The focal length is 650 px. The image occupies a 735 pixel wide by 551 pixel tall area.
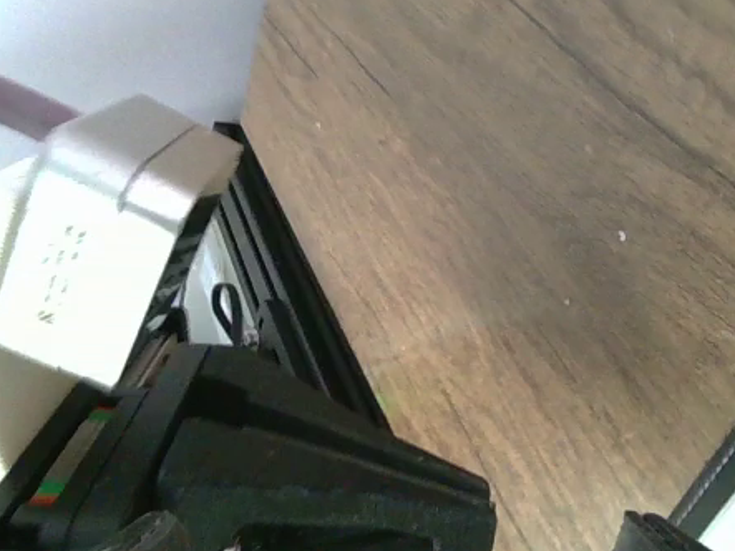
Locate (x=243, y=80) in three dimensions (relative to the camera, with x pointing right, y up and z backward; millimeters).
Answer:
(-103, 162, -553)

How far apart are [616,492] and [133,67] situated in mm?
471

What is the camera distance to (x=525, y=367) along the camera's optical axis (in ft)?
0.739

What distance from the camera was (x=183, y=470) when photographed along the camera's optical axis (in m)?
0.126

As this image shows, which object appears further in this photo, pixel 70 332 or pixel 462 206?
pixel 462 206

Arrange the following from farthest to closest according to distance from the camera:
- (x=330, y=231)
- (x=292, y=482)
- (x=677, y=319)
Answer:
1. (x=330, y=231)
2. (x=677, y=319)
3. (x=292, y=482)

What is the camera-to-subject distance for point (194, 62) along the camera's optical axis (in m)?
0.529

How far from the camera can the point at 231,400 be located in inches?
6.14

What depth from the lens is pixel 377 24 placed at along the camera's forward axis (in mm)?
318

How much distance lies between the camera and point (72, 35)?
485 mm

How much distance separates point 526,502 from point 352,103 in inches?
8.51

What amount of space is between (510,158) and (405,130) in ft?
0.245

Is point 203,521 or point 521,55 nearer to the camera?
point 203,521

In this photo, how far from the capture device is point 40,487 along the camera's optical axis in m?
0.121

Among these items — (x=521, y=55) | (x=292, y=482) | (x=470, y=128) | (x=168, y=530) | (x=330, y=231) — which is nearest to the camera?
(x=168, y=530)

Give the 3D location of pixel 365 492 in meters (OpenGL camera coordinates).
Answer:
(0.000, -0.048, -0.140)

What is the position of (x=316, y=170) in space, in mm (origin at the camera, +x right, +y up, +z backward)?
(-30, 61, -384)

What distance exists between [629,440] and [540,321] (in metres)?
0.051

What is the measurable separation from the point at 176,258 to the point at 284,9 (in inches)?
13.88

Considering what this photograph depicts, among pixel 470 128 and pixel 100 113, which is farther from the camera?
pixel 470 128

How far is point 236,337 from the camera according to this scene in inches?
19.64

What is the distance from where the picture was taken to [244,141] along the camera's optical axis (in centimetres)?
53.1
